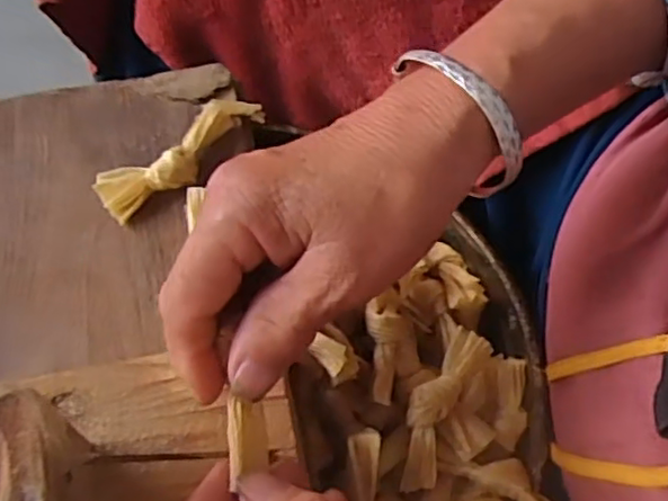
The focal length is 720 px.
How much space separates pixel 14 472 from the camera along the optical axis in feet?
0.649

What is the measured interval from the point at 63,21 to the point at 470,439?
1.132 ft

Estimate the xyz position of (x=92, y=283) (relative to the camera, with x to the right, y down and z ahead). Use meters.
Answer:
(-0.114, 0.015, 0.344)

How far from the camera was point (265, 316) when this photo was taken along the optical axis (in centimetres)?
24.7

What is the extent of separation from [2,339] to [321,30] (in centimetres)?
22.3

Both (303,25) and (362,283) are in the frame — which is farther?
(303,25)

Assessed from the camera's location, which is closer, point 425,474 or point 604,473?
point 604,473

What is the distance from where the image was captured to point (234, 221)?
0.233 m

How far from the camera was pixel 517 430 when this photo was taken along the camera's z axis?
14.00 inches

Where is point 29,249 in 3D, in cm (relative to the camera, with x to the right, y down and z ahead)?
(-14.9, -0.1, 35.5)

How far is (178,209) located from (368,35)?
0.132 meters

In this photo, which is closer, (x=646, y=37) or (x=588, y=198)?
(x=646, y=37)

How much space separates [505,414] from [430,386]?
0.145 ft

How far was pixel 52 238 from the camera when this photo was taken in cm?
35.7

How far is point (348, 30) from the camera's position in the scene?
1.230 ft

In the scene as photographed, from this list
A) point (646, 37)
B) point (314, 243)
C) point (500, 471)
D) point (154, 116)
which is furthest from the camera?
point (154, 116)

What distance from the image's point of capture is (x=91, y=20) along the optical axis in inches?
17.90

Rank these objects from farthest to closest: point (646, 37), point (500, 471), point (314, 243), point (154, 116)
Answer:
1. point (154, 116)
2. point (500, 471)
3. point (646, 37)
4. point (314, 243)

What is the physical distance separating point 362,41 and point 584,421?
0.216 metres

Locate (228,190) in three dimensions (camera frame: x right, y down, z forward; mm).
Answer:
(-34, -19, 235)

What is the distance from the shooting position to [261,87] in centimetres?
43.5

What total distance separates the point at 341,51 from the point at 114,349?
193 millimetres

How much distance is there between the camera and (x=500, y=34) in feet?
0.858
